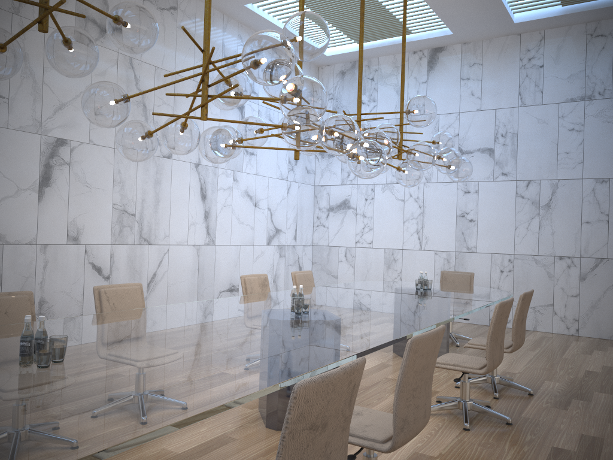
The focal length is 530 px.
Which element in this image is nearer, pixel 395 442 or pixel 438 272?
pixel 395 442

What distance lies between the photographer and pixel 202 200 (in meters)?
8.28

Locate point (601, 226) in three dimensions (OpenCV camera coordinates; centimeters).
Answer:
(461, -5, 830)

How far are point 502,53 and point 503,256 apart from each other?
3.49m

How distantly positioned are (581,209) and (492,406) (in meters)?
5.01

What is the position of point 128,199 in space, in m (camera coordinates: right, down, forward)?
(-2.38, -0.40, 7.09)

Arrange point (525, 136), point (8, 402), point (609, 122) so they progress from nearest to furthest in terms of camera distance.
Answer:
point (8, 402) < point (609, 122) < point (525, 136)

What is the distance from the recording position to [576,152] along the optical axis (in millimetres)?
8516

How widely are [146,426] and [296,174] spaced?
900 cm

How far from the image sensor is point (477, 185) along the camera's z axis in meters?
9.33

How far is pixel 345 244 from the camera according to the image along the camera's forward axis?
1069cm

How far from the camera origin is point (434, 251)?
972cm

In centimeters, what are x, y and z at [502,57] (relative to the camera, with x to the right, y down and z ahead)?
(338, -298, 916)

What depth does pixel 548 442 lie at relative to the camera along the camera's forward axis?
388 centimetres

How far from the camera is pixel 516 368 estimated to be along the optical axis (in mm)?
6126

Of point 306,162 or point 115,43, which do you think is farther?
point 306,162

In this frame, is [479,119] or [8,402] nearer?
[8,402]

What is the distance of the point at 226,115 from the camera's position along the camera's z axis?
8726 millimetres

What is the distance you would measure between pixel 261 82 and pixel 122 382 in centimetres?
161

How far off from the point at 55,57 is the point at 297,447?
243 cm

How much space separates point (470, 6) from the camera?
26.4ft

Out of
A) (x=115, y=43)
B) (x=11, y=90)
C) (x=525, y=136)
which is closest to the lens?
(x=115, y=43)

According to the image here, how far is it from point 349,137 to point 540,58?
681 cm
